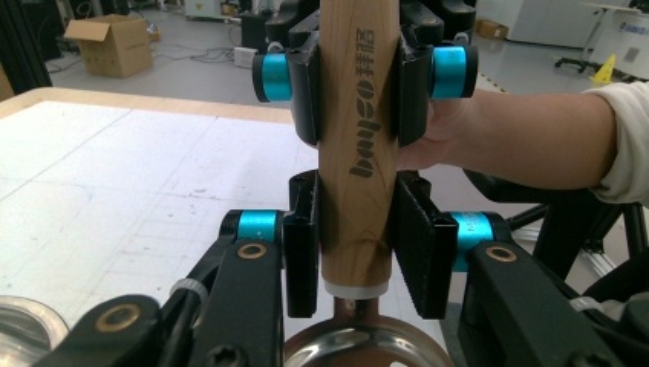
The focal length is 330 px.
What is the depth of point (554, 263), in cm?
40.3
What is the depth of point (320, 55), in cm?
8.6
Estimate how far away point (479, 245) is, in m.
0.07
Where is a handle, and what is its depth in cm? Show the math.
Pixel: (358, 22)
Edge pixels: (319, 149), (395, 150)
Size in the image = √((395 - 319)² + (150 - 149)²) = 76 px
True size ≈ 2.0 cm
Distance from the camera = focal length · true size / size in the image = 330 · 2.0 / 76 = 8.7 cm
